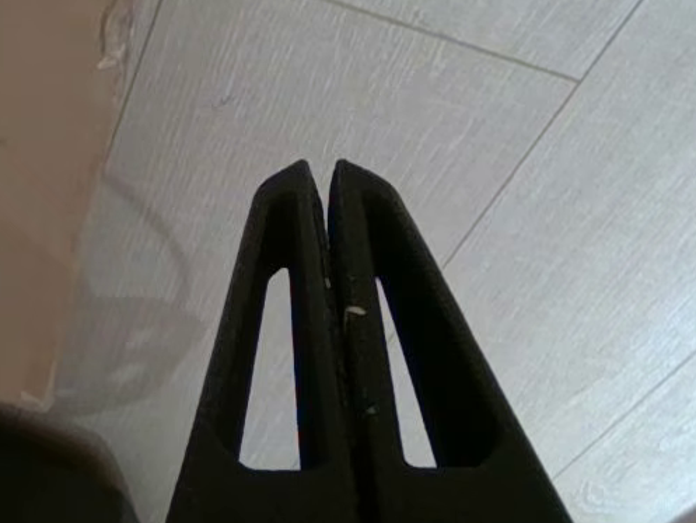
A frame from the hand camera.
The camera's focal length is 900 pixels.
Estimate depth: the spot at pixel column 625, row 369. Report lengths in inches.

roughly 24.9 in

Compute the norm of the vector from the spot at pixel column 535, row 244 to the spot at pixel column 565, row 296. Report lengths in inches.

roughly 2.2 in

The spot at pixel column 682, row 494: how much farther than the spot at pixel column 572, row 268 (inches)?

roughly 8.8 in

